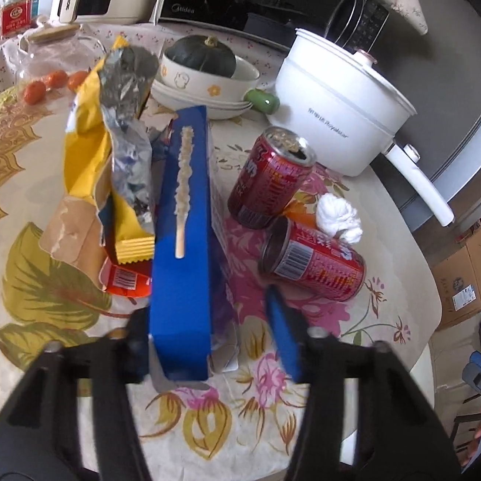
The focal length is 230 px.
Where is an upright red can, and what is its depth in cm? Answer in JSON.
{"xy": [269, 178], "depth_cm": 16.3}
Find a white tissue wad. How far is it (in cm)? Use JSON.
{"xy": [338, 218], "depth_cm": 17.0}
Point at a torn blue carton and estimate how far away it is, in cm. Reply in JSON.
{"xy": [186, 237], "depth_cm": 9.5}
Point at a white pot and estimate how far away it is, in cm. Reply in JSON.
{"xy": [334, 111], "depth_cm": 23.5}
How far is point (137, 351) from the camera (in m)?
0.069
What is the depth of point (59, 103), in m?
0.244
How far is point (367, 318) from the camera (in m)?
0.193
